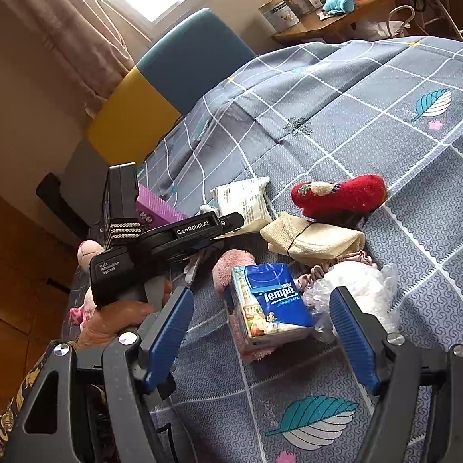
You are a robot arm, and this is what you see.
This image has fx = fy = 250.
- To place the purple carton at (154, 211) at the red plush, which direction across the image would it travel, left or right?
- right
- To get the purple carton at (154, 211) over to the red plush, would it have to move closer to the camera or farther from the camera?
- closer
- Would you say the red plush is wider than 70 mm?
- no
